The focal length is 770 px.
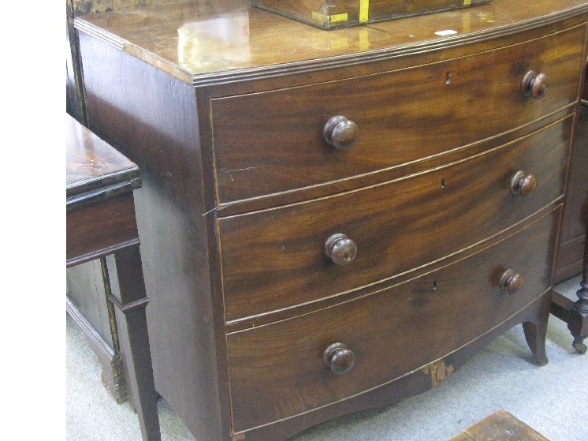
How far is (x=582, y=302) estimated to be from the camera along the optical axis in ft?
6.85

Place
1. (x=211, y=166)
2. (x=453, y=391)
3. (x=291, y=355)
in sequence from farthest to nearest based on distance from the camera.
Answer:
1. (x=453, y=391)
2. (x=291, y=355)
3. (x=211, y=166)

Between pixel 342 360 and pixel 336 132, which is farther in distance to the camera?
pixel 342 360

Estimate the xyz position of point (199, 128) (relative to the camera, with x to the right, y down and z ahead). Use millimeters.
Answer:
(-146, -143, 1214)

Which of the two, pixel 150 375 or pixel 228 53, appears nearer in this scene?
pixel 228 53

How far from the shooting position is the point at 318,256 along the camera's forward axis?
1405mm

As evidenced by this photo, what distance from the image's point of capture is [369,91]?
52.2 inches

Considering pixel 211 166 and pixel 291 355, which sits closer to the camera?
pixel 211 166

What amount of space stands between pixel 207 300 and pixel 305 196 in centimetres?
26

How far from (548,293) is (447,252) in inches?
21.1

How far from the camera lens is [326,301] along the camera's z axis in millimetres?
1465

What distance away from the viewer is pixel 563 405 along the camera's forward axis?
1.96 metres

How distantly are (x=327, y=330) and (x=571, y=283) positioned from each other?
132 centimetres

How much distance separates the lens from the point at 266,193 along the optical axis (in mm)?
1300

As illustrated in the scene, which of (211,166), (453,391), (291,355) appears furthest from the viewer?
(453,391)

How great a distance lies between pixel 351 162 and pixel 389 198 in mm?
130

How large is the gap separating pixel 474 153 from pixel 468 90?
14cm

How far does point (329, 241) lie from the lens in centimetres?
139

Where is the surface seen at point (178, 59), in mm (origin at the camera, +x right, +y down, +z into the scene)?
(-184, -256, 1251)

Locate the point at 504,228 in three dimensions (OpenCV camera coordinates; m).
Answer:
(0.48, 0.02, 1.72)

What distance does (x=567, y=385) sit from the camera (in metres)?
2.04

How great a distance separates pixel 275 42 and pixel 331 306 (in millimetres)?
502

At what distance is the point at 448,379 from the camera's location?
2.08m
